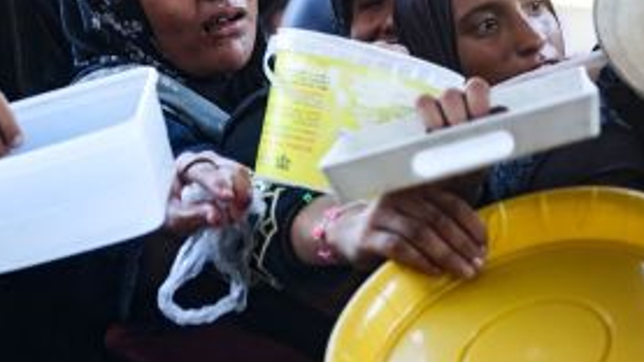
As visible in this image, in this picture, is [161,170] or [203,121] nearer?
[161,170]

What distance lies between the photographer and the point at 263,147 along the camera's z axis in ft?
7.53

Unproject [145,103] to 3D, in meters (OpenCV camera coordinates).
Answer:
(-0.21, -0.09, 2.12)

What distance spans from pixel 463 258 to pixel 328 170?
0.89 feet

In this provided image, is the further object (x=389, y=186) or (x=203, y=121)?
(x=203, y=121)

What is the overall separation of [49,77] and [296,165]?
0.81m

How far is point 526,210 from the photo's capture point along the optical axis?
7.38ft

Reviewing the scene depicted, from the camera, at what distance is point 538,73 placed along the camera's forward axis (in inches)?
88.1

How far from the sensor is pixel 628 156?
2370 mm

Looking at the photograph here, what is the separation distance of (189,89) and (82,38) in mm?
243

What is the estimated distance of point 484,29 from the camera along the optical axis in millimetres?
2748

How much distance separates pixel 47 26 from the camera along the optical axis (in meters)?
3.02

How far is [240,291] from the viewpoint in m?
2.35

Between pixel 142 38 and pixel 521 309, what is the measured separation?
861 mm

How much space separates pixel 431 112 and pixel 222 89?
0.77 meters

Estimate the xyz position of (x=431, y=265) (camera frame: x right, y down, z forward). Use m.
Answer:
(0.13, 0.10, 2.20)

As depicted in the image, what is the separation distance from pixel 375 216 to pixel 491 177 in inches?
12.3

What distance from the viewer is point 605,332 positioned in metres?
2.14

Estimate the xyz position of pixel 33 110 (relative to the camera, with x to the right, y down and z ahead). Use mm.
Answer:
(-368, -90, 2294)

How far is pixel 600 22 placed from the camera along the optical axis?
7.15ft
